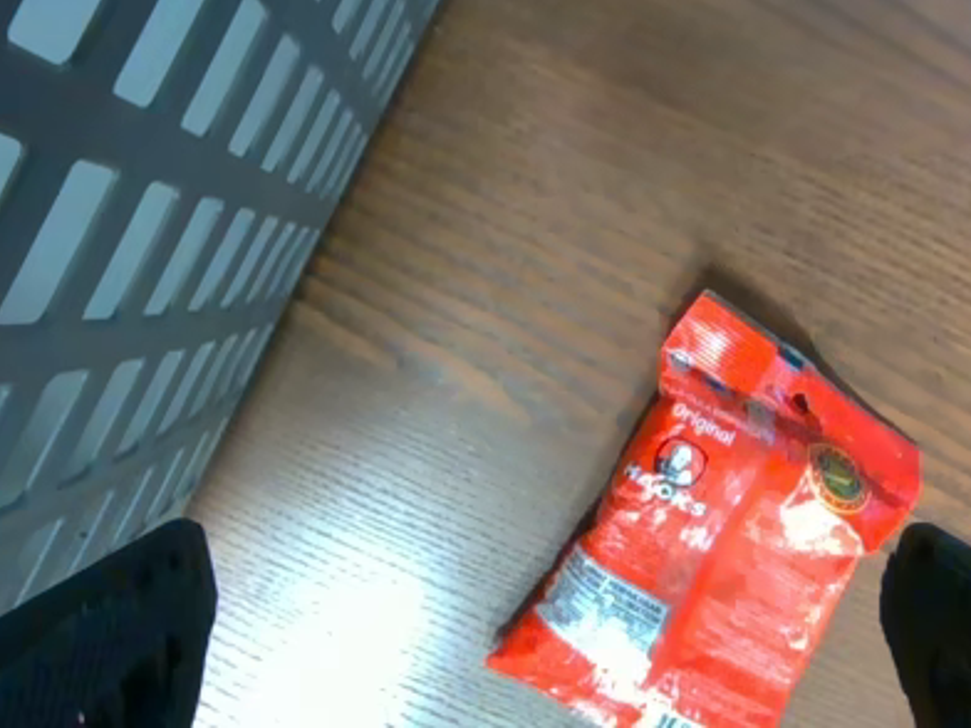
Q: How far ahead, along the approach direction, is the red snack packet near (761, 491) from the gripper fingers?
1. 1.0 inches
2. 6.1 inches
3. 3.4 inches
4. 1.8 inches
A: 2
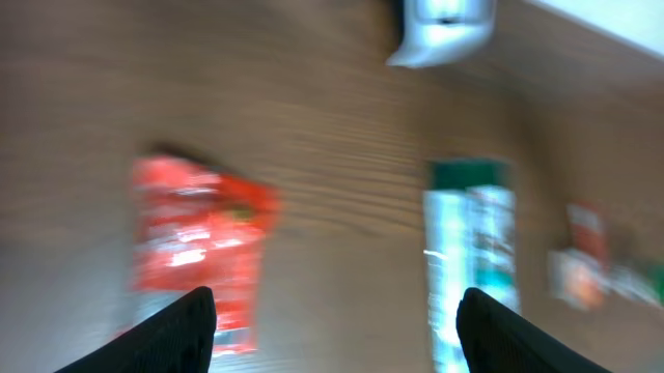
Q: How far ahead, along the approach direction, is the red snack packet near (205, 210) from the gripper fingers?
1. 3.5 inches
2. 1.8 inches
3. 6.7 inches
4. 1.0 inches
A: 3
